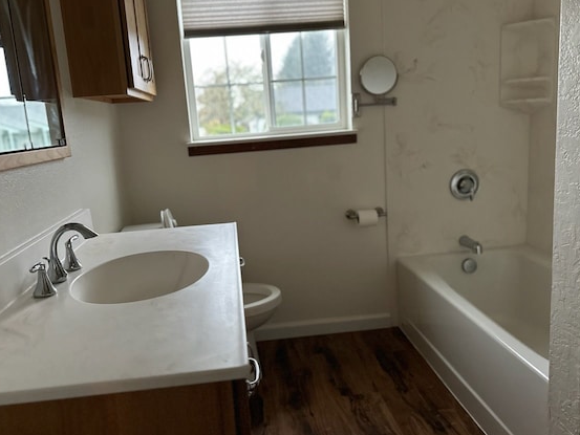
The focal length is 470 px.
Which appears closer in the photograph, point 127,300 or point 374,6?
point 127,300

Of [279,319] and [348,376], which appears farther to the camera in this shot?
[279,319]

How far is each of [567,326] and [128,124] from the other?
2.08 meters

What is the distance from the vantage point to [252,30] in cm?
237

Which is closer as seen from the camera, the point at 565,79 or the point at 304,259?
the point at 565,79

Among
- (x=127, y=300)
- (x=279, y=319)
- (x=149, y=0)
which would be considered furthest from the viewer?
(x=279, y=319)

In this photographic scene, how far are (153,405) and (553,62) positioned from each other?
2.43m

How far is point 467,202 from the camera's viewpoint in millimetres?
2681

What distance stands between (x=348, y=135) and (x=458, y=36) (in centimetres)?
78

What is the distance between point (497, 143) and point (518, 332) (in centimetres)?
103

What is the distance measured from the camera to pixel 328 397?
2122 millimetres

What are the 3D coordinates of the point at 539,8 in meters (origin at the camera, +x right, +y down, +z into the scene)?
(1.30, -1.09, 2.46)

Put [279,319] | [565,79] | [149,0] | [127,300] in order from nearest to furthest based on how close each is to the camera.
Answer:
[565,79] < [127,300] < [149,0] < [279,319]

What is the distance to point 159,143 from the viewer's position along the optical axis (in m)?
2.42

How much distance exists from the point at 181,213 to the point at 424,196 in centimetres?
134

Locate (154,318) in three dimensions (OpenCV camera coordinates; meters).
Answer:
(-0.28, 0.21, 0.95)

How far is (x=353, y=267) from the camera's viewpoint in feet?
8.80

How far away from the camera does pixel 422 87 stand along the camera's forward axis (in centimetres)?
251

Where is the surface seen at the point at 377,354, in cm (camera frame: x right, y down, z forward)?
(45, 71, 247)

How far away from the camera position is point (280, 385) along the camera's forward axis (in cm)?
224

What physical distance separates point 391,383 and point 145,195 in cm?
154

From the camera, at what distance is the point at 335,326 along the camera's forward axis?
8.94 feet

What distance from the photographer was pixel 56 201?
1.45 metres
